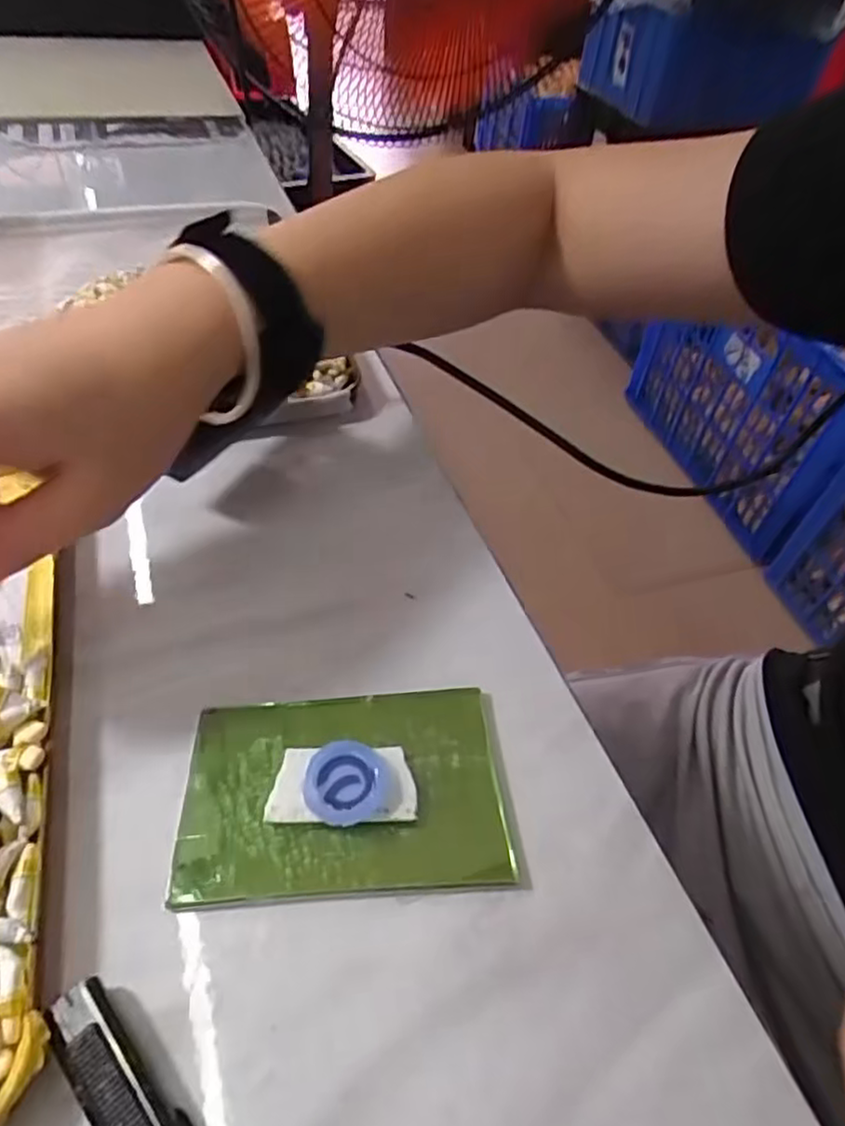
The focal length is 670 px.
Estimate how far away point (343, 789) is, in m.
0.214
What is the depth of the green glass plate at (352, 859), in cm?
22.2
